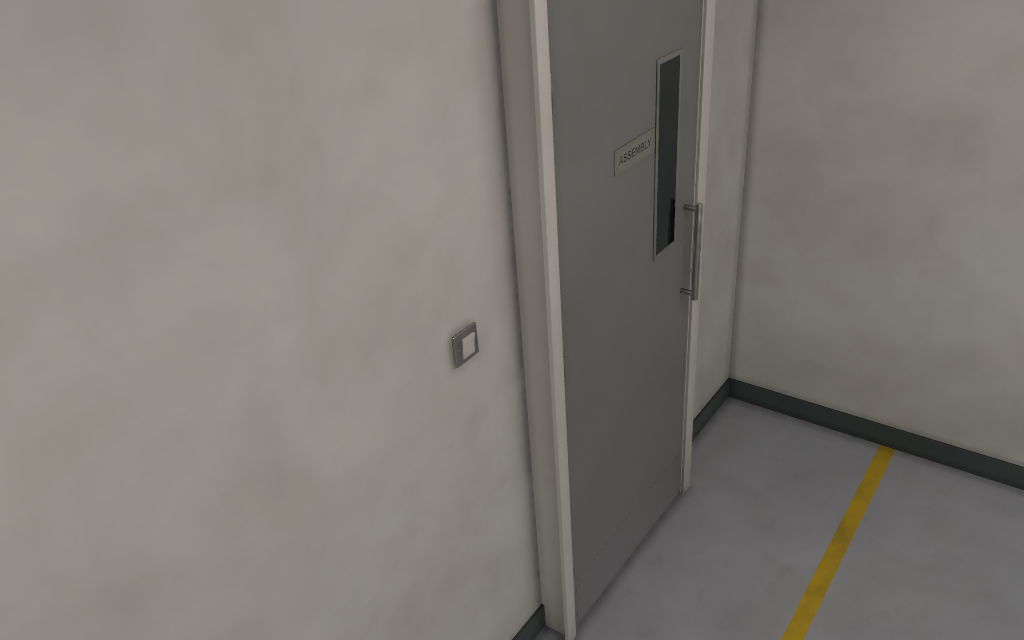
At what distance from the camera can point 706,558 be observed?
9.575 ft

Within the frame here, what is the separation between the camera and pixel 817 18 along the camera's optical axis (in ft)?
9.146

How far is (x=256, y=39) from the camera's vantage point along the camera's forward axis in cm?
127.8

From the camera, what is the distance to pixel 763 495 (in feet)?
10.408

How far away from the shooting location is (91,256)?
1.151m

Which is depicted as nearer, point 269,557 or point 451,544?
point 269,557

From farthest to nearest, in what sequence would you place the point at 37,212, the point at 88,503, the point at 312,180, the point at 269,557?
the point at 269,557 > the point at 312,180 > the point at 88,503 > the point at 37,212

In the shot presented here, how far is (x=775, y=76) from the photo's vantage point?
296.2 cm

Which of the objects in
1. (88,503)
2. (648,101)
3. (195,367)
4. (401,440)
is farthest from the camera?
(648,101)

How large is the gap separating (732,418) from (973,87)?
64.27 inches

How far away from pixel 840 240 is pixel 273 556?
2417 millimetres

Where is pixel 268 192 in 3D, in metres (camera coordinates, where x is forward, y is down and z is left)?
(1.371, -0.217, 0.414)

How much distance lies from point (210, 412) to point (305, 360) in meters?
0.212

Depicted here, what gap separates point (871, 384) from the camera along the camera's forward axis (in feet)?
10.796

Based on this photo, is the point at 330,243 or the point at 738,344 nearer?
the point at 330,243

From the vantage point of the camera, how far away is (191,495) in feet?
4.592

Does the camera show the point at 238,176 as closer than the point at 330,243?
Yes

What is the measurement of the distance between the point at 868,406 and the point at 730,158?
47.47 inches

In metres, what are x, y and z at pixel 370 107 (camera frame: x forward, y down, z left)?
(1.510, -0.398, 0.265)

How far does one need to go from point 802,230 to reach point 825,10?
2.690ft

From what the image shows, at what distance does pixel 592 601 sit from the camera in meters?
2.749

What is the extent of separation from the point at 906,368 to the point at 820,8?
141.1cm

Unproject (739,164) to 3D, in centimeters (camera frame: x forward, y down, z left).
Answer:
(313.6, -60.5, -88.5)
